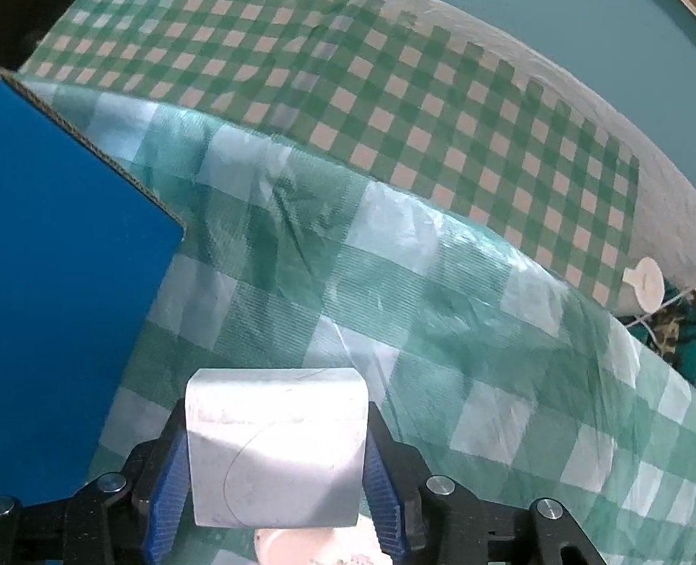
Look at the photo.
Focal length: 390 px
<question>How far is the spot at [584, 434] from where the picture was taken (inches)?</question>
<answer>6.0 in</answer>
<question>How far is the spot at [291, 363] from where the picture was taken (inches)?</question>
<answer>5.6 in</answer>
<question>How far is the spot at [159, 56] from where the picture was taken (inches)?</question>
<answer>20.4 in</answer>
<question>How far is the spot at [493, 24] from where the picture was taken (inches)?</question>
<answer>19.8 in</answer>
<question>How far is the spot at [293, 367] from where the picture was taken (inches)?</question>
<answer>5.6 in</answer>
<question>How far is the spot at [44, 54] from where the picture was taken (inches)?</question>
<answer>19.0 in</answer>
